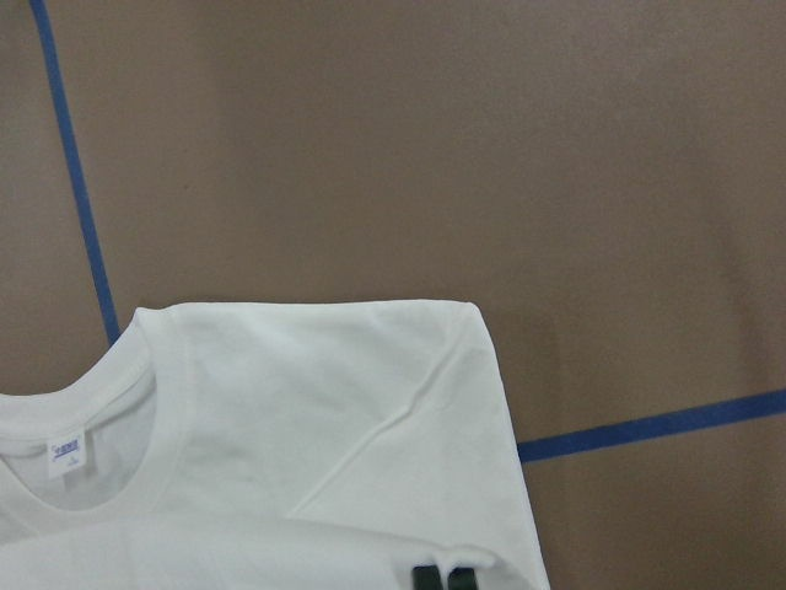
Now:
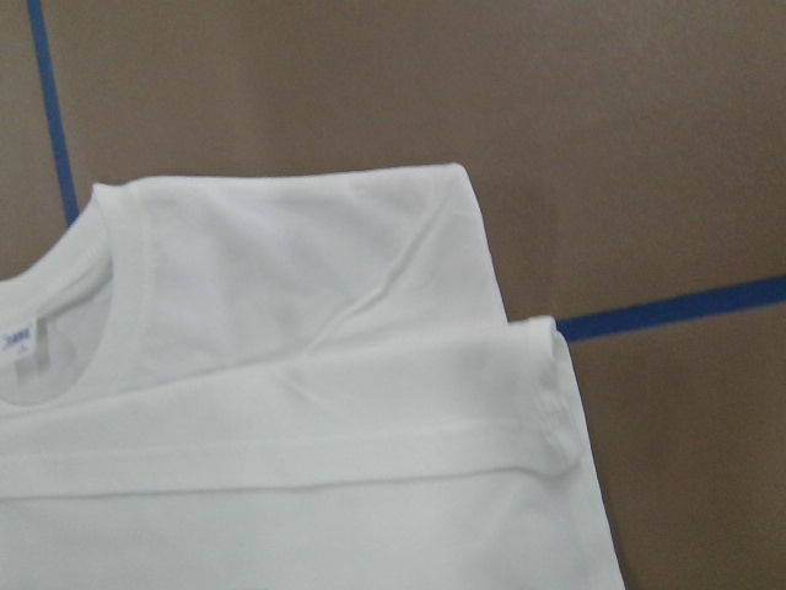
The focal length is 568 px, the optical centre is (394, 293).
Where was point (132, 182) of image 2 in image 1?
[171, 306]
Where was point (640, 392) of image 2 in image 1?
[637, 496]
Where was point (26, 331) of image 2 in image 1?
[74, 443]
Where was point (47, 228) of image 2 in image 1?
[89, 343]
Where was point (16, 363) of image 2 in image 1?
[65, 474]
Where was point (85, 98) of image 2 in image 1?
[122, 227]
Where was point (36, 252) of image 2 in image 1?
[79, 366]
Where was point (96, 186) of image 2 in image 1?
[138, 309]
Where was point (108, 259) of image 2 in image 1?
[151, 376]
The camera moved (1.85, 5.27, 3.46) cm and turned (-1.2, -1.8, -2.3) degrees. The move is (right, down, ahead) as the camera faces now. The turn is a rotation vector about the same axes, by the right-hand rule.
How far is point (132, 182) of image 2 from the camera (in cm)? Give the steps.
In image 1: (171, 306)
Lens distortion: small
Corrected for the turn = (171, 306) rotated by (1.2, 1.8, 2.3) degrees = (191, 286)
Disparity in y = 286 - 182 = 104 px
Pixels from centre = 286 - 293 = -7 px
Depth = (focal length · move down - pixels from centre · move ahead) / disparity = (568 · 5.27 - (-7) · 3.46) / 104 = (2993.36 - (-24.22)) / 104 = 3017.58 / 104 = 29.0 cm
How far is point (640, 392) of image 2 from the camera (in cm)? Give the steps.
In image 1: (637, 496)
Lens distortion: small
Corrected for the turn = (637, 496) rotated by (1.2, 1.8, 2.3) degrees = (648, 495)
Disparity in y = 495 - 392 = 103 px
Pixels from centre = 495 - 293 = 202 px
Depth = (focal length · move down - pixels from centre · move ahead) / disparity = (568 · 5.27 - 202 · 3.46) / 103 = (2993.36 - 698.92) / 103 = 2294.44 / 103 = 22.3 cm
